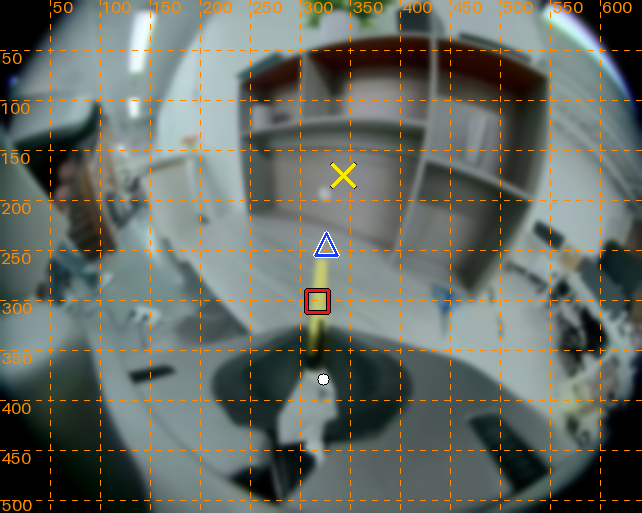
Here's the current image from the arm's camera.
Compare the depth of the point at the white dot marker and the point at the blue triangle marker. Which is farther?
Of the point at the white dot marker and the point at the blue triangle marker, the one with the larger depth is the point at the blue triangle marker.

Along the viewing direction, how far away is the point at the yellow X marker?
The image puts the point at the yellow X marker at a depth of 18.5 inches.

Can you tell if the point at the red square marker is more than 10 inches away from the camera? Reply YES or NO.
NO

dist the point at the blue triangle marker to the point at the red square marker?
In the real scene, the point at the blue triangle marker and the point at the red square marker are separated by 13.0 inches, point to point.

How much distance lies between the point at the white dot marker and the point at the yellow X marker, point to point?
As the crow flies, the point at the white dot marker to the point at the yellow X marker is 20.8 inches.

